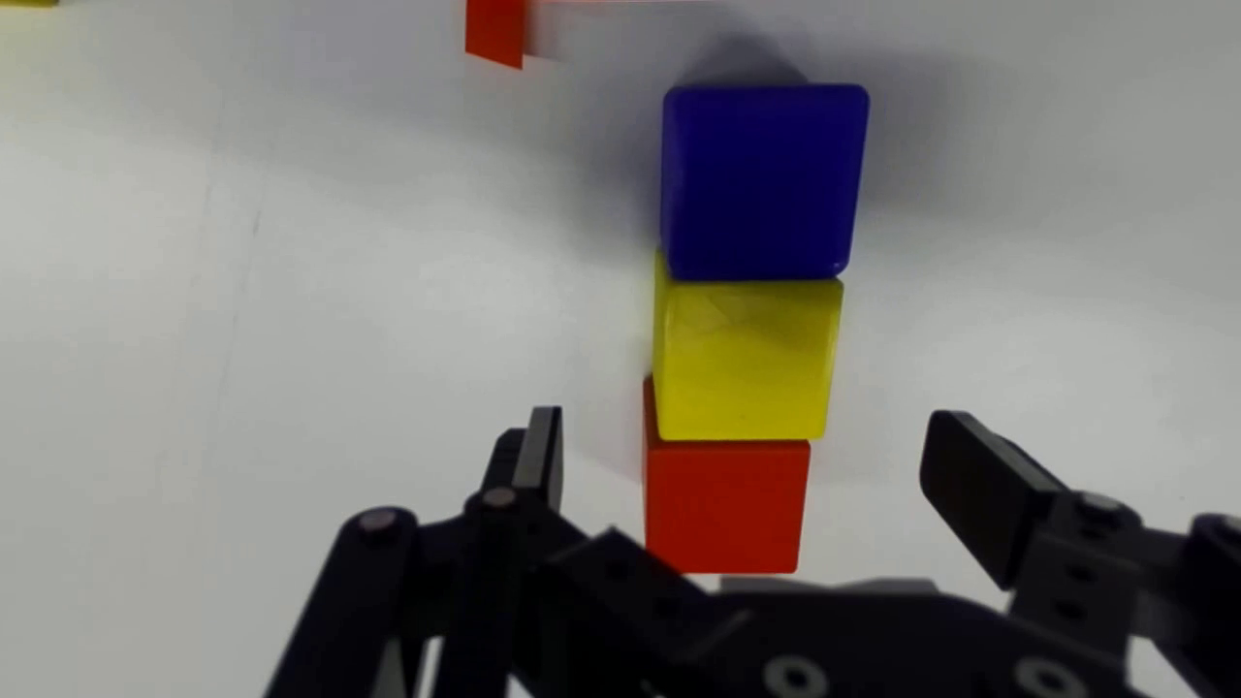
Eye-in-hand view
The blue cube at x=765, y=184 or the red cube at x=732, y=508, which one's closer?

The blue cube

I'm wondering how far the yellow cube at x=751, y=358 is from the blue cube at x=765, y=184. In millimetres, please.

49 millimetres

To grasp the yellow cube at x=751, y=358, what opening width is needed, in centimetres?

5.2 centimetres

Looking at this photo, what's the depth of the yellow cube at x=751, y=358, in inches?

7.5 inches

